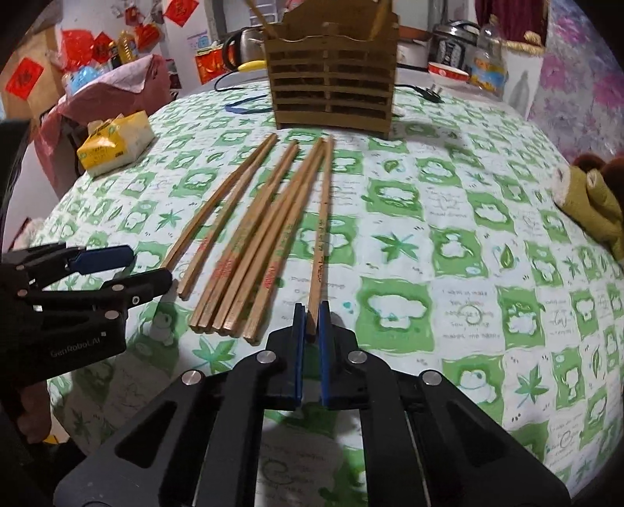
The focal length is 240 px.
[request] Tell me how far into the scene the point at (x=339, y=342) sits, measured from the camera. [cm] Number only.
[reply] 9.2
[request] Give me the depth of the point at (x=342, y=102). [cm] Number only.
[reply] 22.5
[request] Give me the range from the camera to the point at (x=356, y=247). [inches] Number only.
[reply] 5.9
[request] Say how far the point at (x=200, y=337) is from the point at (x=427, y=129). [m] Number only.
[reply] 0.322
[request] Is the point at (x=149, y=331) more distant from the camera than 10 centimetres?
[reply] yes
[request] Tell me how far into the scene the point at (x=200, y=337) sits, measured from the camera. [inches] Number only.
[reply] 4.7
